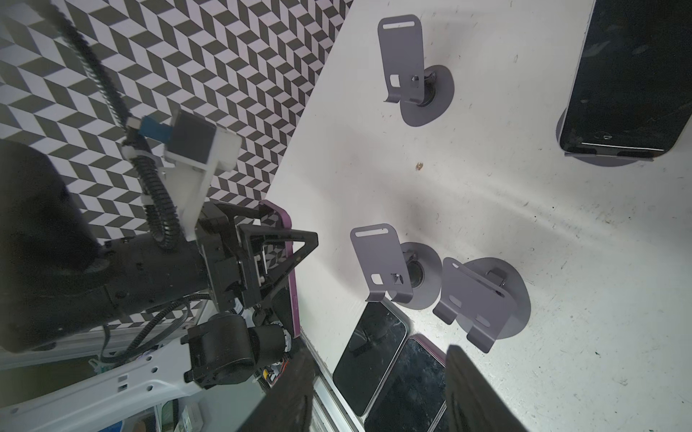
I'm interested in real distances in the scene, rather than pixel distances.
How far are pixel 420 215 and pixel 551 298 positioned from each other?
0.160m

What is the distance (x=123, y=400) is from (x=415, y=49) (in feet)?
1.674

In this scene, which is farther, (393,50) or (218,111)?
(218,111)

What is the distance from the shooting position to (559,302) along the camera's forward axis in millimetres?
234

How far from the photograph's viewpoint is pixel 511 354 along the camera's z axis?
0.247 m

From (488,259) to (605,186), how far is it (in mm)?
122

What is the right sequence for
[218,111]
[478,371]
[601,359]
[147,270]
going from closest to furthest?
[478,371]
[147,270]
[601,359]
[218,111]

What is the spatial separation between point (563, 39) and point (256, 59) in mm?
494

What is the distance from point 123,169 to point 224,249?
391 mm

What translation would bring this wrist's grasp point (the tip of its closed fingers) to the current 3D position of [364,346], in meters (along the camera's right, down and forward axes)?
(0.003, 0.108, 0.243)

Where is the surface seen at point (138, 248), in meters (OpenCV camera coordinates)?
(-0.169, 0.017, 0.183)

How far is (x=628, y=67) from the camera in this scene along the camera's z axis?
0.163m

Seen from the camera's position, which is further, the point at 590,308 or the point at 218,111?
the point at 218,111

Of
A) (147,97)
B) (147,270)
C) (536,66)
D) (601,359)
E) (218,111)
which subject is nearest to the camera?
(147,270)

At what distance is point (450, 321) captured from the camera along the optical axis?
0.232 metres

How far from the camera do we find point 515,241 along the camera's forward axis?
263 millimetres

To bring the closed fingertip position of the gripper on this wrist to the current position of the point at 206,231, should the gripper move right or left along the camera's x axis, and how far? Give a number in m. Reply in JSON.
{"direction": "left", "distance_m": 0.120}

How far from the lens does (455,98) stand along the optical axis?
331mm

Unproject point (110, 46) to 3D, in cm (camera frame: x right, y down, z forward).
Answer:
(-35.8, -23.7, 34.4)

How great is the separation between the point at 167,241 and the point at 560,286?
34.4 centimetres

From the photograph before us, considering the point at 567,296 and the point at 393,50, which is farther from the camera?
the point at 393,50

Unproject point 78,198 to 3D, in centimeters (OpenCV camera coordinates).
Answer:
(-45.5, -4.0, 38.8)

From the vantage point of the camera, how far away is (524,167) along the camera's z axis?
0.271m

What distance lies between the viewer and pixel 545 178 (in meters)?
0.258

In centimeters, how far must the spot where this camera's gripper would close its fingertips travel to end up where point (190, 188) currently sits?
17.1

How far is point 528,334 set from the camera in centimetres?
24.3

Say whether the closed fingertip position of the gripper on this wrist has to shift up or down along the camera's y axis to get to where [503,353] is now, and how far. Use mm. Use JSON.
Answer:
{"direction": "down", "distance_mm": 74}
